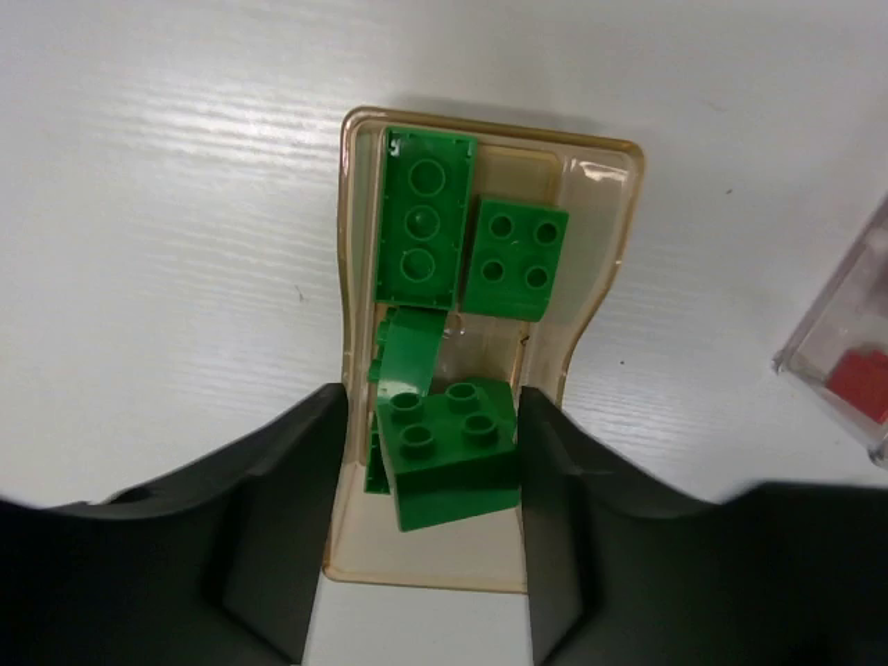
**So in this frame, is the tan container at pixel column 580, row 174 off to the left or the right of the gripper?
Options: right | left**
right

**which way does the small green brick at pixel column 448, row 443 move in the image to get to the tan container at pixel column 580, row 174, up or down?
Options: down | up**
up

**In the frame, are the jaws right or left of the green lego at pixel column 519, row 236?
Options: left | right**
left

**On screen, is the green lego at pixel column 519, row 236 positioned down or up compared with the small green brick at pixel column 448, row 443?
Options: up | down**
up

